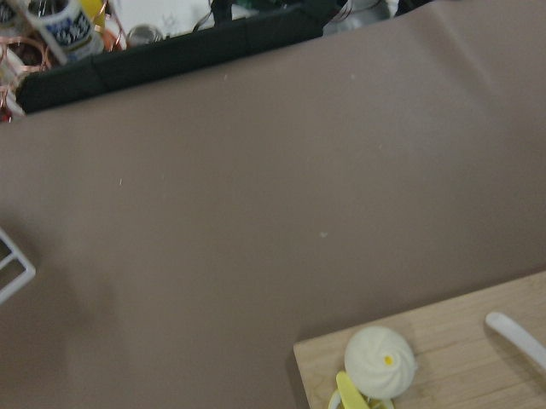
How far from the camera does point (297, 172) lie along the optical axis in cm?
43.7

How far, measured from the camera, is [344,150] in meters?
0.446

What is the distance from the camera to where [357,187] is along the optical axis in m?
0.430

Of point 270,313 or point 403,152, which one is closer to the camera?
point 270,313

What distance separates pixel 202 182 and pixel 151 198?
2.25 inches

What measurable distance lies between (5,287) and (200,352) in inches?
8.13

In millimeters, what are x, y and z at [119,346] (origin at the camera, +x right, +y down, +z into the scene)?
(-145, 132, 374)

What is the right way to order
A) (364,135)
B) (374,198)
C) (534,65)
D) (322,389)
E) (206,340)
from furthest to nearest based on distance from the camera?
1. (534,65)
2. (364,135)
3. (374,198)
4. (206,340)
5. (322,389)

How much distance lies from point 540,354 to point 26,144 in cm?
55.9

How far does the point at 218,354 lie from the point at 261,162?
204 mm

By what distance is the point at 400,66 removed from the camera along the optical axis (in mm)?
487

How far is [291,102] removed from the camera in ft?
1.538

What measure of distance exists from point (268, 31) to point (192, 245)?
0.916ft

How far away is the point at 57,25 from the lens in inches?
18.51

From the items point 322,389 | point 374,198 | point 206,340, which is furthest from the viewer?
point 374,198

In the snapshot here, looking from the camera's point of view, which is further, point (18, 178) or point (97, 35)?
point (97, 35)

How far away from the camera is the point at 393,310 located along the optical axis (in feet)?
1.258

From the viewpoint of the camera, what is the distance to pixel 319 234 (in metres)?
0.412

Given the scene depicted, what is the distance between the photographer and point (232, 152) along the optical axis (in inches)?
17.58

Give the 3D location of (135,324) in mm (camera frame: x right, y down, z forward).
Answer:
(-132, 113, 380)

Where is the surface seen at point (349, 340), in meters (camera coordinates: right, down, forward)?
(0.069, 0.121, 0.359)

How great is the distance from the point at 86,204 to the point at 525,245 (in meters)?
0.461

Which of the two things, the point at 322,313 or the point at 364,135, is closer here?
the point at 322,313
